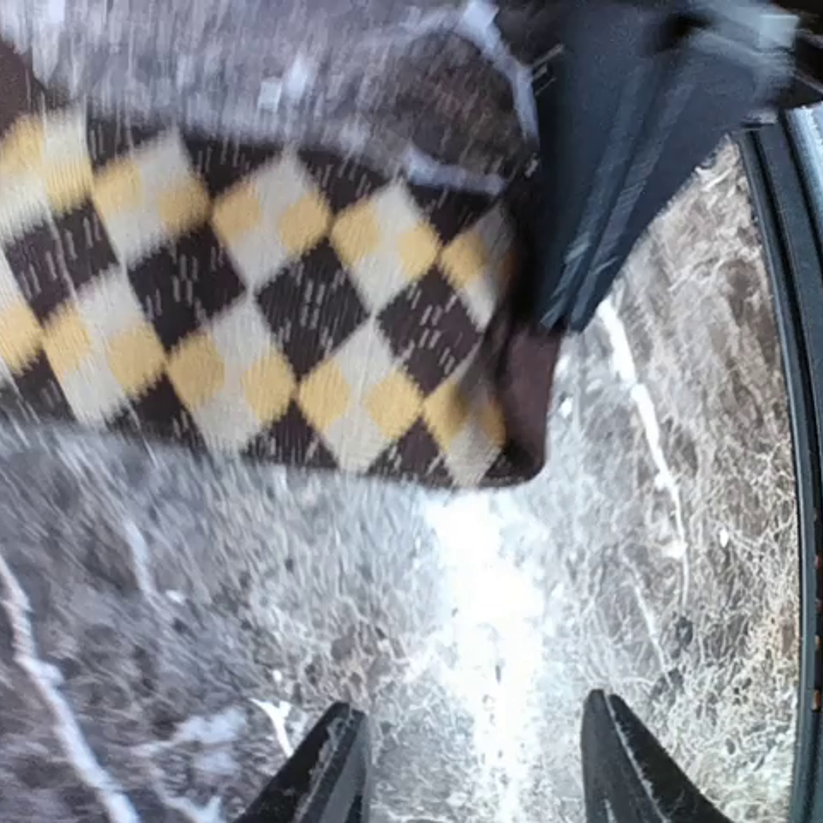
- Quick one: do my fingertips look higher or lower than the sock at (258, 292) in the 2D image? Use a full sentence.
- The fingertips are lower in the 2D image.
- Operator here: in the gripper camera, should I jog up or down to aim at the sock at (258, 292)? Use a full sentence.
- Aiming the end effector at the sock at (258, 292) requires, in the camera image, a move up.
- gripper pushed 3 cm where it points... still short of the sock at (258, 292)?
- Yes
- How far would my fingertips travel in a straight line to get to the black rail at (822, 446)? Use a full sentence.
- Measured from the fingertips, the black rail at (822, 446) is 17.7 cm away.
